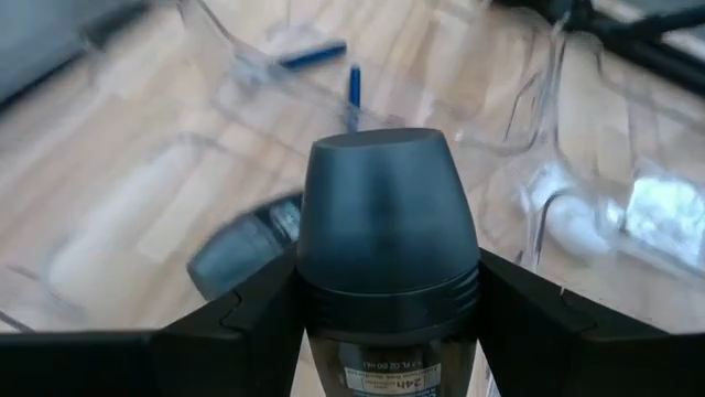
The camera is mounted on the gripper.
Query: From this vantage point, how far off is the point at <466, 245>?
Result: 8.2 cm.
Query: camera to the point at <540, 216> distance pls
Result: 32.1 cm.
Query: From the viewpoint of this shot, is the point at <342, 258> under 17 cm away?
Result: Yes.
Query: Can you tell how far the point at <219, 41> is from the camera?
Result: 34.0 cm.
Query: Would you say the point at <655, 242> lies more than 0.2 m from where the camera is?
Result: Yes.
